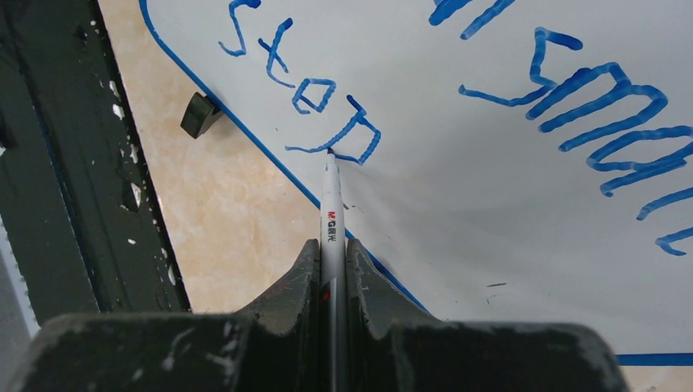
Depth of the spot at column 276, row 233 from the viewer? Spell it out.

twenty-five centimetres

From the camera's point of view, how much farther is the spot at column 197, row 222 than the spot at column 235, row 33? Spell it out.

nine centimetres

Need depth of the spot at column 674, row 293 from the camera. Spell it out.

twelve centimetres

